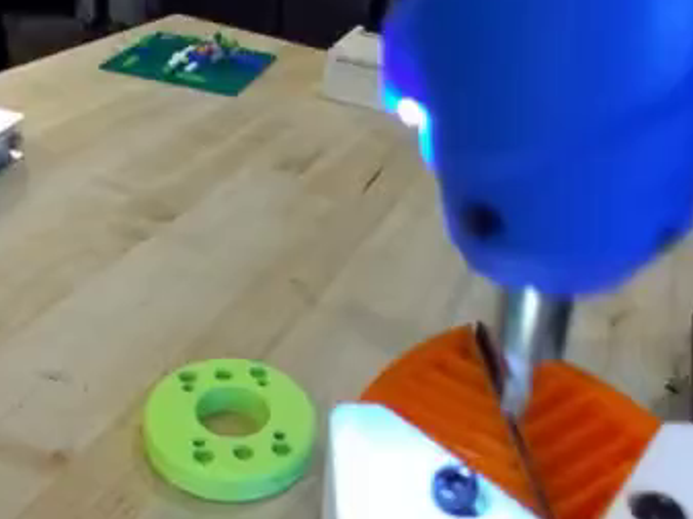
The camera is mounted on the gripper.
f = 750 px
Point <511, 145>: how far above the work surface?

25.0 centimeters

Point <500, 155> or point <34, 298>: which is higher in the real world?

point <500, 155>

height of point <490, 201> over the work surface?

24.2 centimeters

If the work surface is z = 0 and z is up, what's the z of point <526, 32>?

26.2 centimeters

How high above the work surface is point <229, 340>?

0.0 centimeters

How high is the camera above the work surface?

28.1 centimeters

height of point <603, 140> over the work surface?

25.3 centimeters

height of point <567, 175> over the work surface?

24.8 centimeters

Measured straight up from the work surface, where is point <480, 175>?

24.5 centimeters

